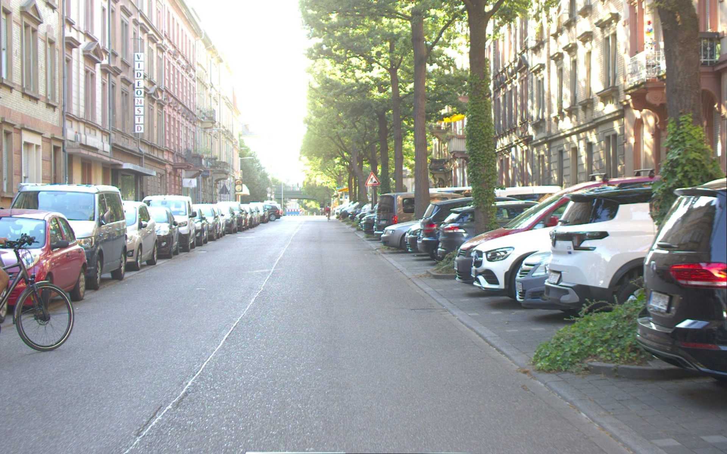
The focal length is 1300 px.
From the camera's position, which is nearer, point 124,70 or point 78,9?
point 78,9

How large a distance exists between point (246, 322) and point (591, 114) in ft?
119

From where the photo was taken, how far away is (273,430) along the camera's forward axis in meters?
8.71

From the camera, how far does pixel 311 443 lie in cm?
835

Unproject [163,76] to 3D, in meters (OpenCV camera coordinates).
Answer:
(-11.54, -8.48, 75.88)

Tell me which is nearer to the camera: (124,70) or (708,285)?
(708,285)

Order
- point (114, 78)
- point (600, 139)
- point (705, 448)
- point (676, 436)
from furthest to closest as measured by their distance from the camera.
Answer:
point (114, 78) → point (600, 139) → point (676, 436) → point (705, 448)

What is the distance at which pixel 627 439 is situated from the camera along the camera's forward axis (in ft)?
27.3

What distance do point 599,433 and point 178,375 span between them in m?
4.30

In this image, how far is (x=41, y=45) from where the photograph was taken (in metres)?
43.4

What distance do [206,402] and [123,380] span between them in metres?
1.64

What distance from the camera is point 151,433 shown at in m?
8.77

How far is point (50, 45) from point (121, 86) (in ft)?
49.5

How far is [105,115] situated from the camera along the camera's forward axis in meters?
55.5

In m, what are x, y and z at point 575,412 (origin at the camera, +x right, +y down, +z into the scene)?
(1.59, 1.41, 9.65)

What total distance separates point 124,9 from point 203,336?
48577 mm

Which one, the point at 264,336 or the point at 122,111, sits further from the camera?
the point at 122,111

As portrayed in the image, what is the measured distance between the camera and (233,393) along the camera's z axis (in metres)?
10.5

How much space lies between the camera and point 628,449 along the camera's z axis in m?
8.15

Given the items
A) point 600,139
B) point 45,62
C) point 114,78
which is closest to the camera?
point 45,62

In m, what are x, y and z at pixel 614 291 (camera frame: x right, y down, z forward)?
(2.63, 0.72, 13.48)

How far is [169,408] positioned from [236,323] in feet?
23.4

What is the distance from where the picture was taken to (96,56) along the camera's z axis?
53.1m
